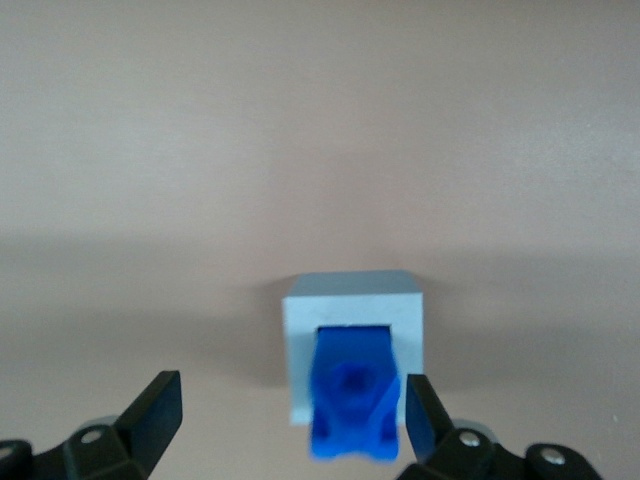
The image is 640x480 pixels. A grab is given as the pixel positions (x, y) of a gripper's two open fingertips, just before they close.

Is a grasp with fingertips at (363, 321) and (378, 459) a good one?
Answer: Yes

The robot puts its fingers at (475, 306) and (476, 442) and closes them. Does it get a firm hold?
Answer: No

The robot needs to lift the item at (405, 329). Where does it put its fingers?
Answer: [[279, 377], [428, 372]]

